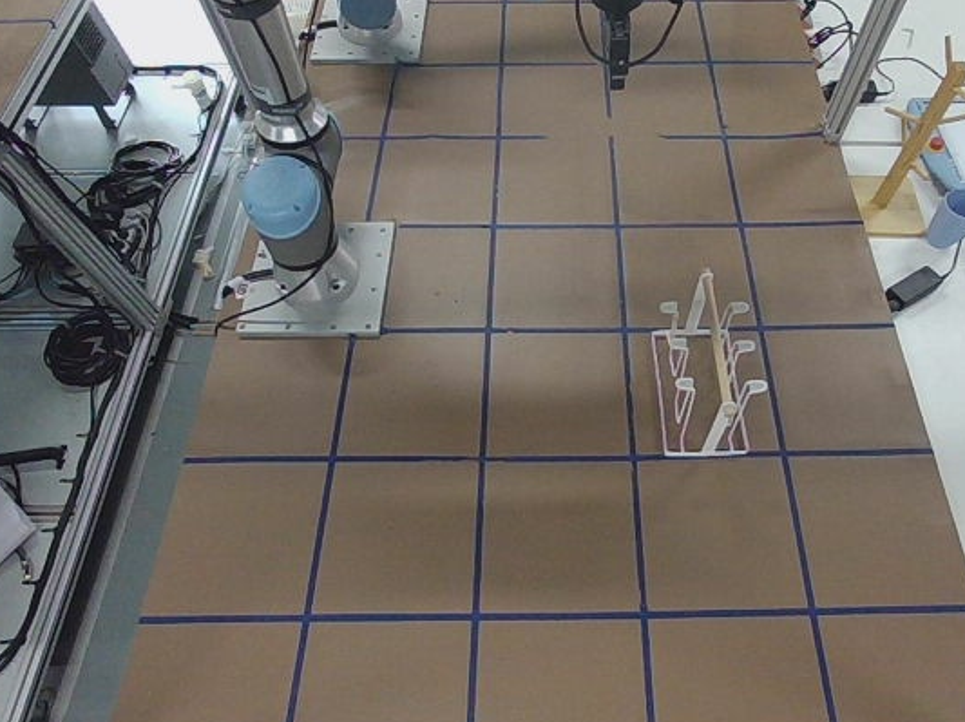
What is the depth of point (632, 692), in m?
0.897
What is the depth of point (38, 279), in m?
2.038
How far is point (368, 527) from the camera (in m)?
1.011
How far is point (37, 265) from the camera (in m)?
2.038
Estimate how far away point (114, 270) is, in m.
1.807
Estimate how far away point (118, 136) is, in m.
2.344
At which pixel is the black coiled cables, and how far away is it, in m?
(84, 351), 1.990 m
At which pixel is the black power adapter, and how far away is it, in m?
(911, 288), 1.284 m
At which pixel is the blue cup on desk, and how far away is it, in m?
(958, 210), 1.304 m
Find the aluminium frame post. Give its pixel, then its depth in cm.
(886, 13), 115.4 cm
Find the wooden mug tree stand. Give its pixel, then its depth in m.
(897, 201), 1.403 m
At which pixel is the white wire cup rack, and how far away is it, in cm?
(703, 397), 111.1 cm
